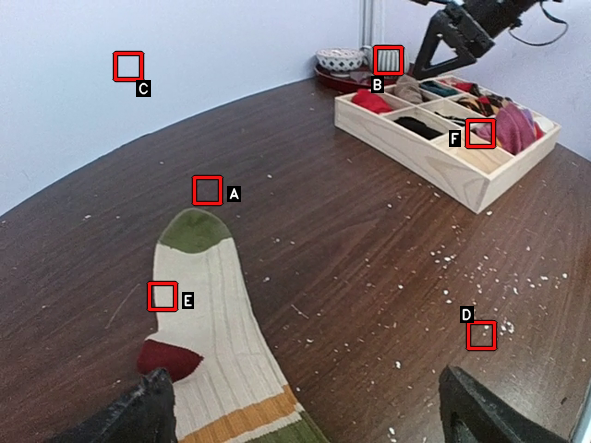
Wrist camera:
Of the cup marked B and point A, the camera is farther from the cup marked B.
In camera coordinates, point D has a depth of 21.6 centimetres.
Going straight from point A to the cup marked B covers 53.9 centimetres.
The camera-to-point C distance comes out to 43.1 centimetres.
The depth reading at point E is 24.0 centimetres.
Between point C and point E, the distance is 43.2 centimetres.
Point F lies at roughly 35.6 centimetres from the camera.
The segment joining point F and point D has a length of 27.2 centimetres.
